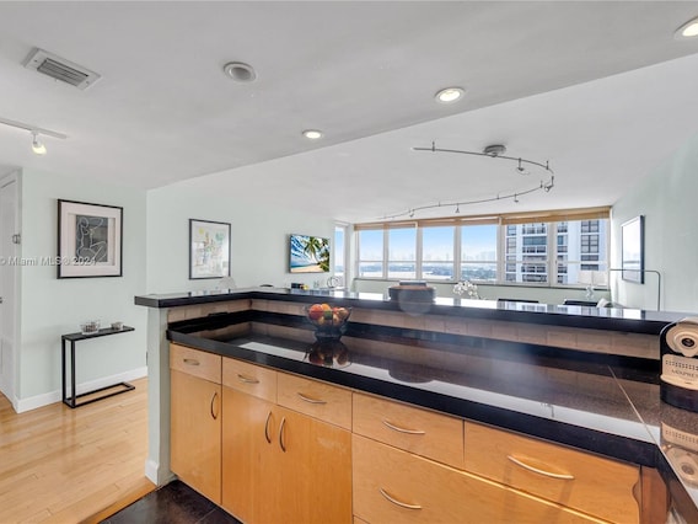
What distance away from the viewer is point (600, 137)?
110 inches

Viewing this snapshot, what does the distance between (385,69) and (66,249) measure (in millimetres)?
3512

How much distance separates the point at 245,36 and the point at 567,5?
110 cm

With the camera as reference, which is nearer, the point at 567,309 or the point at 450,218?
the point at 567,309

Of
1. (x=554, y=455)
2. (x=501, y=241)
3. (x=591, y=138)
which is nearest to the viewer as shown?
(x=554, y=455)

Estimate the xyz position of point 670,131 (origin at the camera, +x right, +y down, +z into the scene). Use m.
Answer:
(2.48, -1.01, 2.71)

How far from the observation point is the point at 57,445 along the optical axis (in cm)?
239

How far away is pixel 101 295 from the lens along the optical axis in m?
3.45

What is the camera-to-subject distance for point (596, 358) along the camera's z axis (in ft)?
4.31

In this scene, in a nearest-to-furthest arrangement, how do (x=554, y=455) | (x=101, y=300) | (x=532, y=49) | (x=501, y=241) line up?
(x=554, y=455) → (x=532, y=49) → (x=101, y=300) → (x=501, y=241)

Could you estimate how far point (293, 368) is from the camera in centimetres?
140

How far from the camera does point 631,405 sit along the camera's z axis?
1.01m

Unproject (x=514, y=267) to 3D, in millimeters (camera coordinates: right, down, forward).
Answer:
(3575, 119, 7429)

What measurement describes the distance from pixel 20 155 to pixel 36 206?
23.1 inches

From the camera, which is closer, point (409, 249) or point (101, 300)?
point (101, 300)

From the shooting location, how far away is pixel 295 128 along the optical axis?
2.09 meters

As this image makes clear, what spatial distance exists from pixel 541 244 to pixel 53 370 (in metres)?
8.21

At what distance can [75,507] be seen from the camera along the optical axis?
1.81 metres

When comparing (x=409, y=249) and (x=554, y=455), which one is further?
(x=409, y=249)

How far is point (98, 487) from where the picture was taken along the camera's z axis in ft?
6.46

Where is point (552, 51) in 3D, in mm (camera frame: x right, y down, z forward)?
(797, -831, 1353)

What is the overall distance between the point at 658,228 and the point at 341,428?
4.04 m

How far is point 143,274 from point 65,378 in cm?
127
